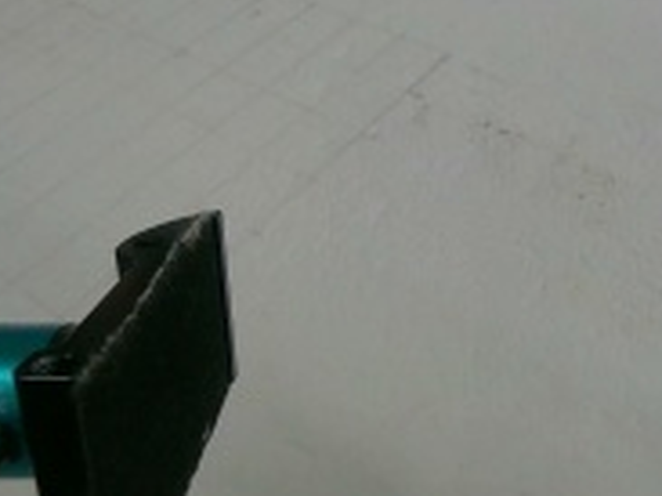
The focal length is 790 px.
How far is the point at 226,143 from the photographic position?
0.775 ft

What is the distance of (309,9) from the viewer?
28.2 cm

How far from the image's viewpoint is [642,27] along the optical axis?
0.844 feet

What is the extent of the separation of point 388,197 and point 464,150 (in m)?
0.029

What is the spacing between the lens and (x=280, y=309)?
193 mm

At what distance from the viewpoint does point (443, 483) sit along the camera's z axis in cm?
15.8

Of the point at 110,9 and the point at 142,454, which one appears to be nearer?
the point at 142,454

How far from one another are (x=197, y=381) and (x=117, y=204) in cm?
14.0

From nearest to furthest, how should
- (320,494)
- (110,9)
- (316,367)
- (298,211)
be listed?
(320,494) → (316,367) → (298,211) → (110,9)

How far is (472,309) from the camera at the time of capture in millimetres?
186

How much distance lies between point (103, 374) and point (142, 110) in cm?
19.0

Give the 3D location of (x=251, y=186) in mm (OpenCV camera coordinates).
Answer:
(-21, -17, 223)

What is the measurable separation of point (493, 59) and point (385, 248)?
89 mm

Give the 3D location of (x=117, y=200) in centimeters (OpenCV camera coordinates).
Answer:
(-5.8, -1.3, 22.4)

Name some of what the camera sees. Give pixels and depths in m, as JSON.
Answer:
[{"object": "sheet", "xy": [504, 139], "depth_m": 0.226}]

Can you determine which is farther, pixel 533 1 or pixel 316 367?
pixel 533 1

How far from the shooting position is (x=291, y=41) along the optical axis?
0.882 ft

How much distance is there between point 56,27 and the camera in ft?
0.951
